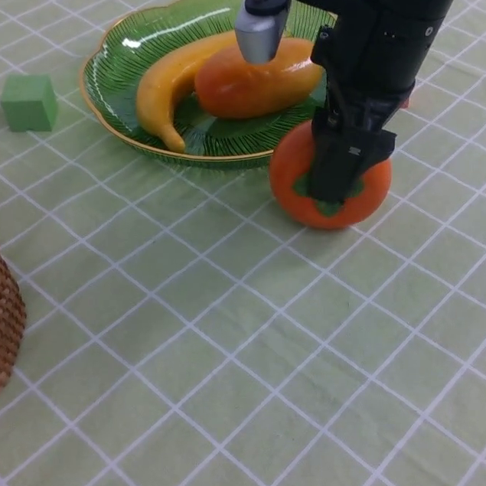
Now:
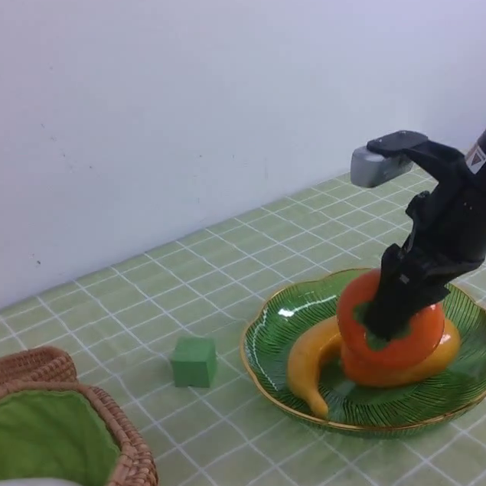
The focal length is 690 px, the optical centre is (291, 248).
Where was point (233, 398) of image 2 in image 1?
[79, 140]
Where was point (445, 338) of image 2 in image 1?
[307, 64]
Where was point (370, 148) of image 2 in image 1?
moved
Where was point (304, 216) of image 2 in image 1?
out of view
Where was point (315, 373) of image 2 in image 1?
[169, 108]
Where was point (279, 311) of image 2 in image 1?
[123, 41]
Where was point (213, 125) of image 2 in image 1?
out of view
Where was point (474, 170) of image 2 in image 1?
moved
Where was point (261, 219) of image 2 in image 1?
out of view
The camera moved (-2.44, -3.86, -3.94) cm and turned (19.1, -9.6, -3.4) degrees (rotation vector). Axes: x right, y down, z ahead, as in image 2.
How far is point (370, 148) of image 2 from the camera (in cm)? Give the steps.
In image 1: it moved, so can't triangulate
Depth ≈ 50.2 cm
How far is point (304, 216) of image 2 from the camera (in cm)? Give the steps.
In image 1: out of view, so can't triangulate
Depth ≈ 101.3 cm
